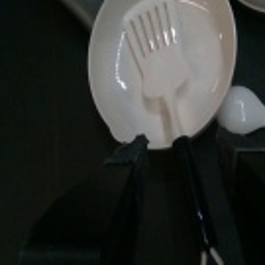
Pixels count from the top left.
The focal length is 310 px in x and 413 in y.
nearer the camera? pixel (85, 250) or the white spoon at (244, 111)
pixel (85, 250)
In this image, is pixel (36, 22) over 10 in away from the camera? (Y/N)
Y
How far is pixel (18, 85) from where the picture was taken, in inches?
12.5 in
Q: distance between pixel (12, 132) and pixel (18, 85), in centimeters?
3.6 cm
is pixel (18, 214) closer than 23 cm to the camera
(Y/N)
N
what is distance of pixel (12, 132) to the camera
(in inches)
12.2 in
